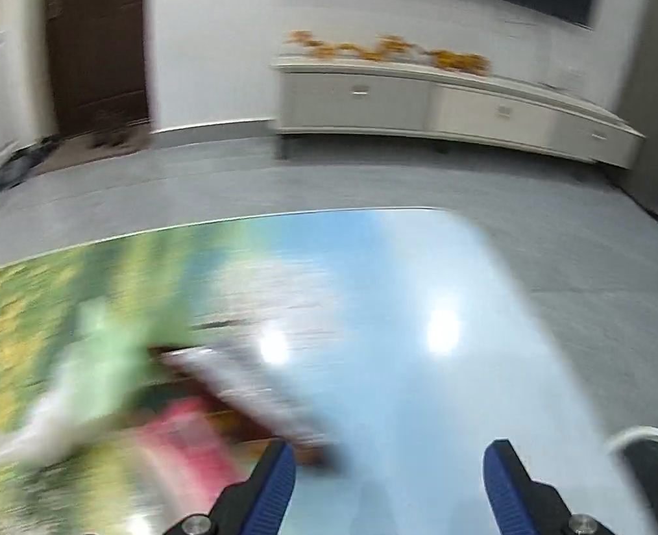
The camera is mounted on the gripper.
Along the camera's viewing axis, the spot at pixel (456, 159) is 1.71 m out.
Straight-line distance, the spot at pixel (487, 226) to the spot at pixel (456, 159): 0.58 m.
The depth gap between the spot at pixel (487, 226) and the farther spot at pixel (570, 97) is 0.40 m.
The spot at pixel (498, 56) lies at roughly 1.60 m from the camera.
The real-world distance between the spot at pixel (455, 511) and the spot at pixel (498, 56) is approximately 1.98 m.
